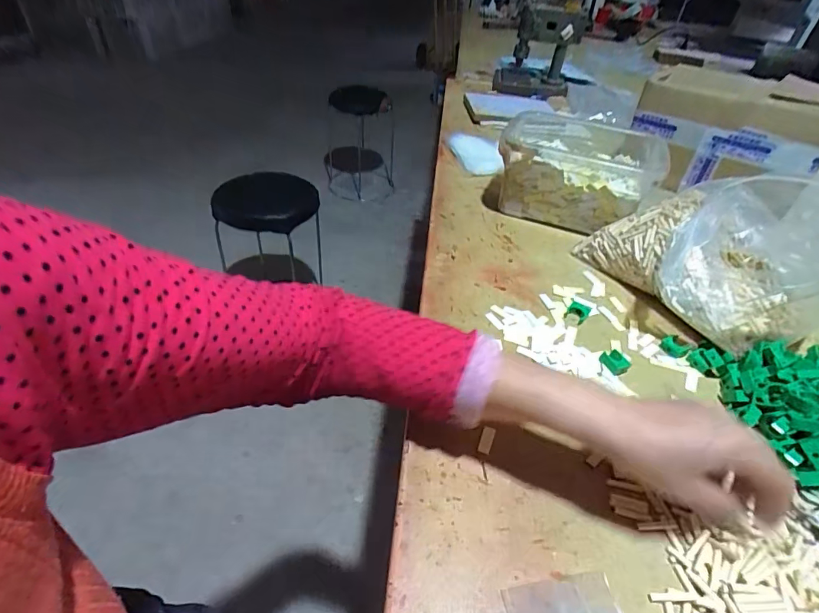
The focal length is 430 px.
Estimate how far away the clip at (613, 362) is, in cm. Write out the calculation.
Edges: (603, 351), (625, 373)
Real size ~ 3.4 cm
Size in pixels = sqrt((625 - 603)**2 + (373 - 351)**2) = 31 px
Distance from the camera = focal length * real size / size in pixels = 430 * 3.4 / 31 = 47.2 cm
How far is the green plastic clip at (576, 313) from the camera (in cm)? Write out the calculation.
Edges: (566, 308), (588, 317)
Real size ~ 2.8 cm
Size in pixels = sqrt((588 - 566)**2 + (317 - 308)**2) = 24 px
Distance from the camera = focal length * real size / size in pixels = 430 * 2.8 / 24 = 50.2 cm
